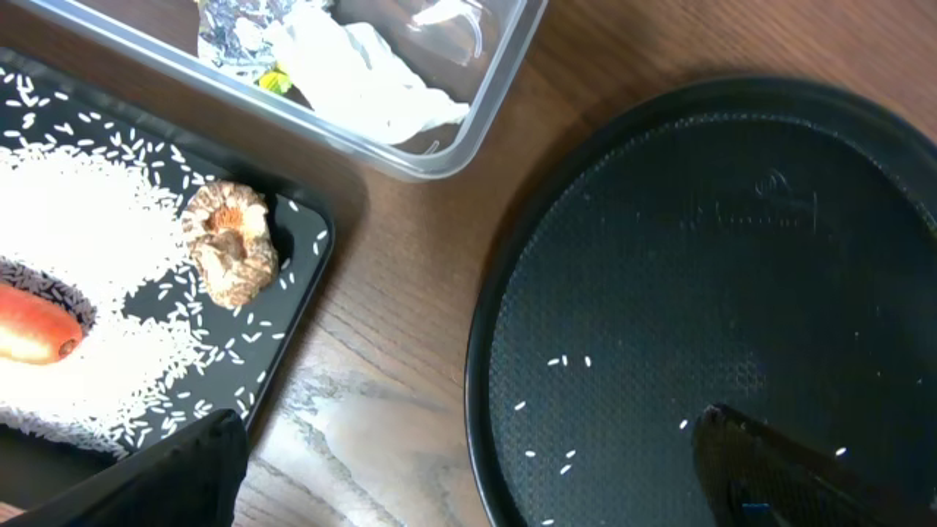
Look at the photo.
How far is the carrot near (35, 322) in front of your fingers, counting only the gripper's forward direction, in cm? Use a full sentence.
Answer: For the fingertips to be even with the carrot near (35, 322), the arm must advance 12.0 cm.
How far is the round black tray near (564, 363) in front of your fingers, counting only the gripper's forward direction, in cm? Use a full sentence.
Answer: For the fingertips to be even with the round black tray near (564, 363), the arm must advance 15.5 cm.
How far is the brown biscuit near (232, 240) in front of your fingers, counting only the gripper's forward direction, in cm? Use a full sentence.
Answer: For the fingertips to be even with the brown biscuit near (232, 240), the arm must advance 15.2 cm.
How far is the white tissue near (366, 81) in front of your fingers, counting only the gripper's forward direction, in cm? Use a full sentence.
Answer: For the fingertips to be even with the white tissue near (366, 81), the arm must advance 19.0 cm.
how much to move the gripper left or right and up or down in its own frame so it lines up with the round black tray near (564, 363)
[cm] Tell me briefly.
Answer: The gripper should go 5.4 cm right and 10.3 cm down.
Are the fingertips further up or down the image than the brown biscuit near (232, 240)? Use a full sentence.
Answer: In the image, the fingertips appear further down.
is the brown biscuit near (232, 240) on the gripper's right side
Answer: no
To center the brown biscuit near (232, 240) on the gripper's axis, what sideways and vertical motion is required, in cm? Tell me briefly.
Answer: The gripper should go 12.3 cm left and 2.4 cm down.
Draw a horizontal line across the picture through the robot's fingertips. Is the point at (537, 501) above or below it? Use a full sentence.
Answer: The point at (537, 501) appears below the robot's fingertips in the picture.
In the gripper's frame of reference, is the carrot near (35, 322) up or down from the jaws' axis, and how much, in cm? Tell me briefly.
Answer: Move 5.3 cm down.
